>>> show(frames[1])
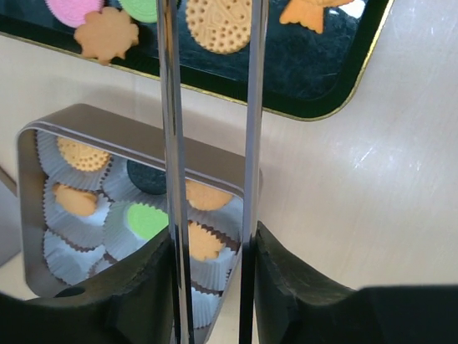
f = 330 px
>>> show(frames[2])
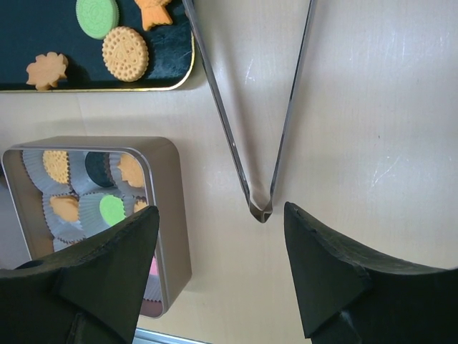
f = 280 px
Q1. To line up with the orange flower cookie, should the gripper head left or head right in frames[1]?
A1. Left.

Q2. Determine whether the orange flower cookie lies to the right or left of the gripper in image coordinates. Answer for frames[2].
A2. Left.

